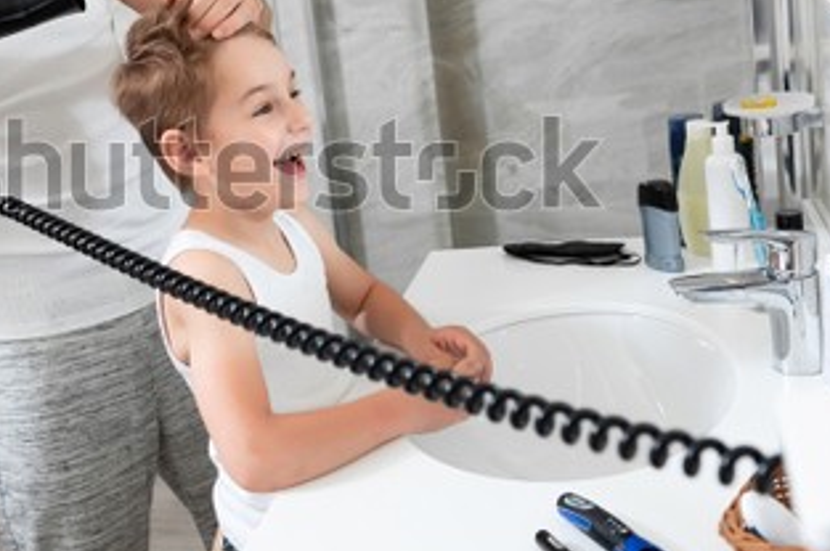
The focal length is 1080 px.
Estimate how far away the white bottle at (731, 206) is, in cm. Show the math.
Edges: (725, 123), (735, 270)
Actual size: about 15.7 cm
Apparent size = sqrt((735 - 725)^2 + (270 - 123)^2) = 147 px
Distance = focal length * actual size / apparent size = 1080 * 15.7 / 147 = 115.3 cm
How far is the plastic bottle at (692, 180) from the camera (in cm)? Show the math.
Edges: (696, 118), (693, 256)
Actual size: about 16.0 cm
Apparent size = sqrt((696 - 693)^2 + (256 - 118)^2) = 138 px
Distance = focal length * actual size / apparent size = 1080 * 16.0 / 138 = 125.2 cm
